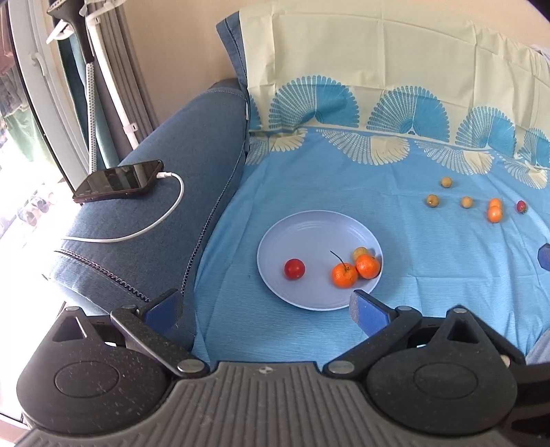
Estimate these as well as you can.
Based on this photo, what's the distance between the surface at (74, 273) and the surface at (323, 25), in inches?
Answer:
29.8 inches
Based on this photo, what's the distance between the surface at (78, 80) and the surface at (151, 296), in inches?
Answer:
31.4 inches
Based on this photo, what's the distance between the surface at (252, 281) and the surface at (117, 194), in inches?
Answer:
9.5 inches
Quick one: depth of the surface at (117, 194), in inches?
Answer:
12.3 inches
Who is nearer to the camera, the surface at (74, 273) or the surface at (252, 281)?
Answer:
The surface at (74, 273)
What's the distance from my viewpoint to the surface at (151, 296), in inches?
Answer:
10.9 inches
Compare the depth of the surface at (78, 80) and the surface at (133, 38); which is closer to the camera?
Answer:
The surface at (78, 80)
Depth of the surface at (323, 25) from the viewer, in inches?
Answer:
20.1 inches
